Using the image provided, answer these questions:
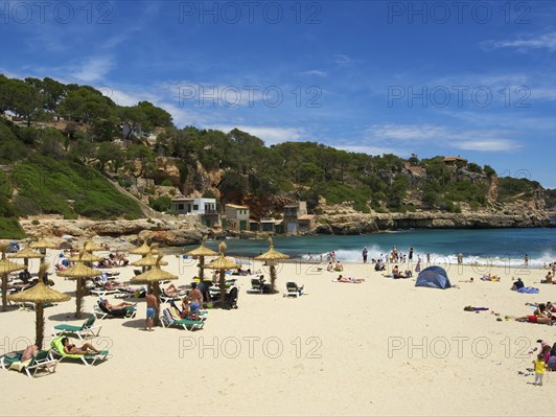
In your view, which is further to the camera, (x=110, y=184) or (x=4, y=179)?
(x=110, y=184)

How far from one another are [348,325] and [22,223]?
35.4 meters

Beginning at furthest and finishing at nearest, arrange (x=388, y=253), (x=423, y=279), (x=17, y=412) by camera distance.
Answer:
1. (x=388, y=253)
2. (x=423, y=279)
3. (x=17, y=412)

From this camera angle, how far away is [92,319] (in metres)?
12.8

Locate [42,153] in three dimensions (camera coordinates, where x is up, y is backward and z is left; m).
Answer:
(6.90, -59.07, 29.38)

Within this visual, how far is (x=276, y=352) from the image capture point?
11422 millimetres

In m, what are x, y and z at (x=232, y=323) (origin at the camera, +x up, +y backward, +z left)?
(-3.50, -14.36, 1.38)

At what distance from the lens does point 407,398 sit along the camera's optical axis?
8726mm

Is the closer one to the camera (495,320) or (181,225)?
(495,320)

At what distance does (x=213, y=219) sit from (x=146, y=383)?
58689mm

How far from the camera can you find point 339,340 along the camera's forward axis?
498 inches

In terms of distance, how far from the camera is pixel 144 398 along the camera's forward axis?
852 cm

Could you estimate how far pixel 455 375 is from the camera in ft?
32.9

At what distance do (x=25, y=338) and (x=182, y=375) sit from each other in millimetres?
5092

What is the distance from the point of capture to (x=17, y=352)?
10366mm

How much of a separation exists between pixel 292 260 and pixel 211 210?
33.7 metres

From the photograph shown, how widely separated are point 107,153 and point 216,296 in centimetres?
5255

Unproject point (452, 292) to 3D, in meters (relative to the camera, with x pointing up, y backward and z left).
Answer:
(-3.72, -20.93, -7.73)

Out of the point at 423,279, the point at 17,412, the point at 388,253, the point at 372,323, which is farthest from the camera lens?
the point at 388,253

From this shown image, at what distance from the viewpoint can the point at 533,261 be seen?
3765 cm

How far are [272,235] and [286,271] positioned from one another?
44.0 meters

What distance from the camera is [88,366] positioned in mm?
10183
